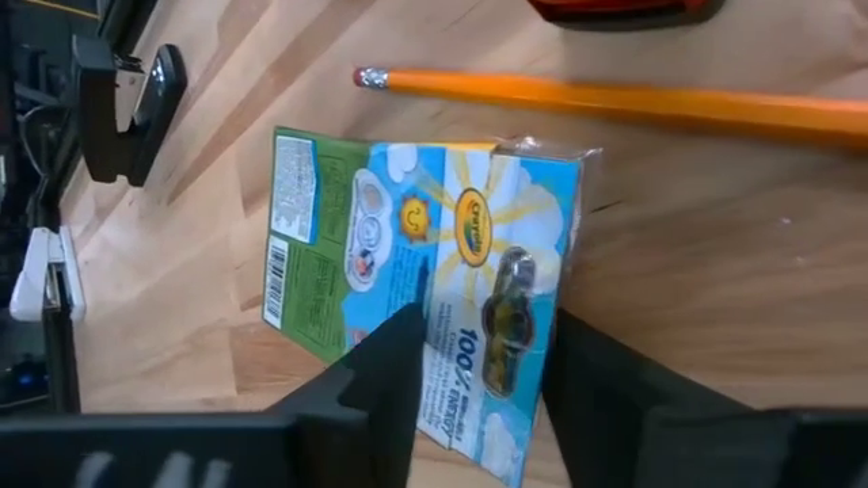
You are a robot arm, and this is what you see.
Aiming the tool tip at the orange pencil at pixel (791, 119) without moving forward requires 6 centimetres right and 5 centimetres up.
